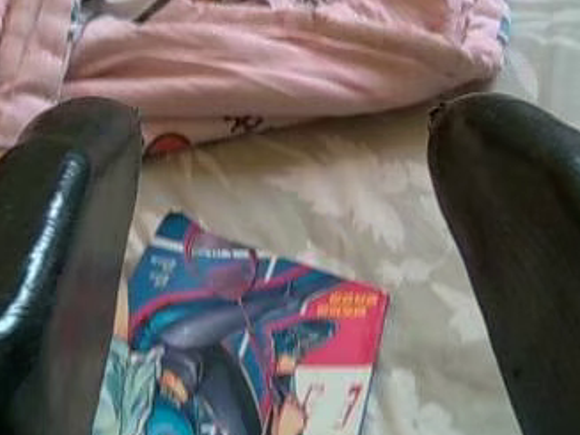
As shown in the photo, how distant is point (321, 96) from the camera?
497mm

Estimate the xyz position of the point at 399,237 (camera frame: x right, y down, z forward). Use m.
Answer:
(0.071, 0.012, 0.473)

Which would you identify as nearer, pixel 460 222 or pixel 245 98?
pixel 460 222

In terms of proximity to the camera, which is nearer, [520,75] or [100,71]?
[100,71]

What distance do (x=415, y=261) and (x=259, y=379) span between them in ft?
0.44

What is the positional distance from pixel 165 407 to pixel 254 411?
1.76 inches

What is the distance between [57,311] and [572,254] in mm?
47

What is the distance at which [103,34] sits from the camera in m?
0.48

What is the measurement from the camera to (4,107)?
1.413ft

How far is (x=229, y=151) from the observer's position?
1.634 feet

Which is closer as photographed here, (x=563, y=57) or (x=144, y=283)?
(x=144, y=283)

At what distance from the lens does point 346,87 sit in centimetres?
50.4

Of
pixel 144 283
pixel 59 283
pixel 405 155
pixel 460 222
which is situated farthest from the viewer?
pixel 405 155

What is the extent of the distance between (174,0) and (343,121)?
0.17 m

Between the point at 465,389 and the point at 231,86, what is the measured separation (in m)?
0.24

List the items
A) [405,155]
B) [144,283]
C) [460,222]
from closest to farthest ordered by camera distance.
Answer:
1. [460,222]
2. [144,283]
3. [405,155]

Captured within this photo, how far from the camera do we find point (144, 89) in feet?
1.54

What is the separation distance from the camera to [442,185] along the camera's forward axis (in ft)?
0.34

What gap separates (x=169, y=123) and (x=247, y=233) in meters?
0.09

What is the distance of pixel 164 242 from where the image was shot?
1.381 feet

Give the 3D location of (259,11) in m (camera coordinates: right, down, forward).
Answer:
(-0.024, -0.161, 0.542)

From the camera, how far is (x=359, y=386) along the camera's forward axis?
39.5 centimetres

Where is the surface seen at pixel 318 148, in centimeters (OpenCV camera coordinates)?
(2.0, -5.0, 51.4)
